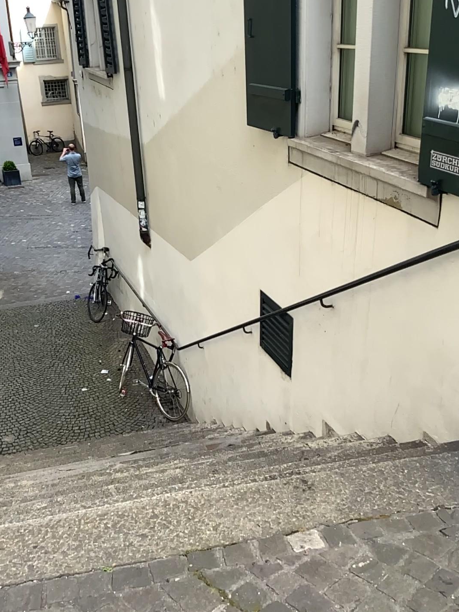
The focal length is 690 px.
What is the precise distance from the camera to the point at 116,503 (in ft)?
8.09

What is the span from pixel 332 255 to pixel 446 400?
1.23 meters

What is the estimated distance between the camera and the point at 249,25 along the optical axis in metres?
4.08

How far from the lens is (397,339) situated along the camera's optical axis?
343 centimetres

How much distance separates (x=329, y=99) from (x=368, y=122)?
616mm

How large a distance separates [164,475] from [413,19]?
2.41m

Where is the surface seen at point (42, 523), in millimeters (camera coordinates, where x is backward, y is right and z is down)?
(-2277, -624, 723)

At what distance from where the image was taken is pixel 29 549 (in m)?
2.16

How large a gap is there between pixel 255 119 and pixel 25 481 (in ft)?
8.39

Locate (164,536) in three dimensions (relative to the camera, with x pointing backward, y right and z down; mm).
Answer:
(-2200, -207, 738)

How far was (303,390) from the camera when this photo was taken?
4662mm

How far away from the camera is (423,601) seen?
74.6 inches

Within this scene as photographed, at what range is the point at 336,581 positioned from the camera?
77.9 inches

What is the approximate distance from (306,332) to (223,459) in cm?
123

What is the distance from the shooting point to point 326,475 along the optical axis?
2514 millimetres

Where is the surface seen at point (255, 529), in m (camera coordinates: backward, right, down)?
(-2.22, 0.08, 0.72)

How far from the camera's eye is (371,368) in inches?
147

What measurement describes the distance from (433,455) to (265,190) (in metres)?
2.49
